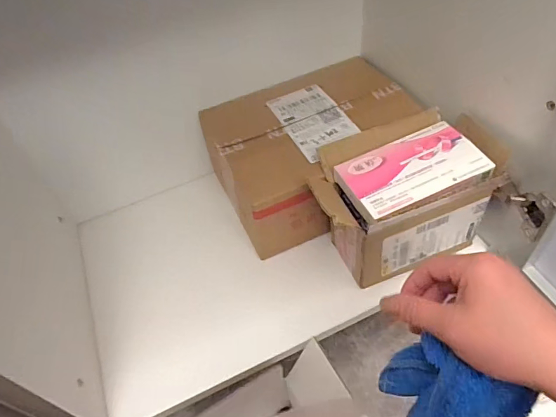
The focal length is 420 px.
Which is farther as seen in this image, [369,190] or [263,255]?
[263,255]

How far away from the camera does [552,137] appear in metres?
0.353

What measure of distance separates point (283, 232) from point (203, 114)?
194 mm

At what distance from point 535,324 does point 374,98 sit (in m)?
0.348

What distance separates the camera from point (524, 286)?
0.839 ft

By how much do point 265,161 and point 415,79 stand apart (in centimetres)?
21.3

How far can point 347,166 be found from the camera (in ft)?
1.422

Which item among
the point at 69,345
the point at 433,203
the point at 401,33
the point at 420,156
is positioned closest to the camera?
the point at 433,203

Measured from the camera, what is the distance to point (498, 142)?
1.353ft

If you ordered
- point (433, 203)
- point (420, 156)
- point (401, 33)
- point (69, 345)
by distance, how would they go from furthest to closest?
point (401, 33)
point (69, 345)
point (420, 156)
point (433, 203)

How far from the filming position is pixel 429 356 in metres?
0.284

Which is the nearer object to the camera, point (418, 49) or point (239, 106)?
point (418, 49)

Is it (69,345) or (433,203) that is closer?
(433,203)

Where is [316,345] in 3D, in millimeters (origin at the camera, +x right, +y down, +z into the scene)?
(41, 142, 435)

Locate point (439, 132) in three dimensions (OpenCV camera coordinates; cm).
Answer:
(17.1, -8.0, 44.0)

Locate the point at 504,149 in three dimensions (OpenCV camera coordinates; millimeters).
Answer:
(221, -57, 407)

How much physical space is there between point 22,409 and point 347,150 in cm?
37.7

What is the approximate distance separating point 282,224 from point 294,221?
0.015m

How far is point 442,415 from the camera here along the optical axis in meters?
0.280

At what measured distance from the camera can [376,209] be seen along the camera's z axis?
39.1 cm

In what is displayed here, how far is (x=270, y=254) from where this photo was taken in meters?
0.514

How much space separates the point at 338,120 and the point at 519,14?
20.6 centimetres

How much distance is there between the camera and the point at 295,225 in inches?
19.42
